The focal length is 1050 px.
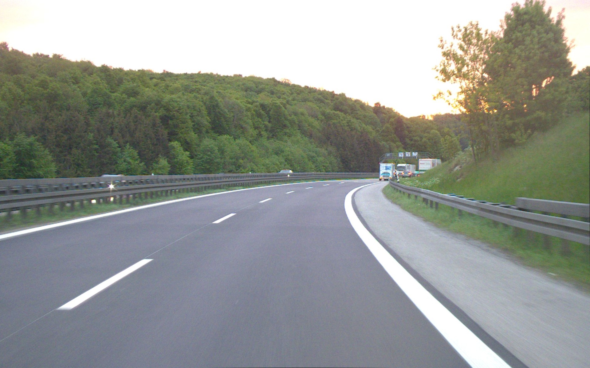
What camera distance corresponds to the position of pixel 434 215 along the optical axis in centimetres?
3329

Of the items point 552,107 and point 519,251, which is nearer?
point 519,251

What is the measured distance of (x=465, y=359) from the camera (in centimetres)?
857

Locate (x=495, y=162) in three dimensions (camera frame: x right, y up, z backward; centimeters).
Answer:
(1125, 100, -5844)

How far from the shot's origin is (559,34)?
191 ft

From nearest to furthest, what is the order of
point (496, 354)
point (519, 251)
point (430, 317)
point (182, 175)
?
point (496, 354) < point (430, 317) < point (519, 251) < point (182, 175)

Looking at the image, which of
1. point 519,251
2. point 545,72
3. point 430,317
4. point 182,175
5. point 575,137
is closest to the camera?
point 430,317

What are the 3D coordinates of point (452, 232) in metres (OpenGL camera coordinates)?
(3.92, -1.29, -25.92)

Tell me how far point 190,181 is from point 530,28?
20716 mm

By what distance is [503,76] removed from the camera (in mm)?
58663

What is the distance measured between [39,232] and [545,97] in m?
40.7

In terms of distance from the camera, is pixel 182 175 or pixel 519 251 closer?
pixel 519 251

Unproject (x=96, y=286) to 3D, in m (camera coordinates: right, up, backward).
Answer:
(-2.54, -1.36, -13.60)

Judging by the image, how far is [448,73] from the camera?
55561 millimetres

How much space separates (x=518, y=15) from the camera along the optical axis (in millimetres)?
59734

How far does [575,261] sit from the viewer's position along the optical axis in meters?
16.3

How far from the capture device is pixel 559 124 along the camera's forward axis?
194 ft

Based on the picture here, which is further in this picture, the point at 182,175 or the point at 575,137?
the point at 182,175

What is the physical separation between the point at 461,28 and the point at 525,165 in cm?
1053

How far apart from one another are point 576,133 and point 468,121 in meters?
12.1

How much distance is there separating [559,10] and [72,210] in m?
35.9

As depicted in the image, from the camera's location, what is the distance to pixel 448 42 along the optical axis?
184ft

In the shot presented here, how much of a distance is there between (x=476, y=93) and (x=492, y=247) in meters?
34.3
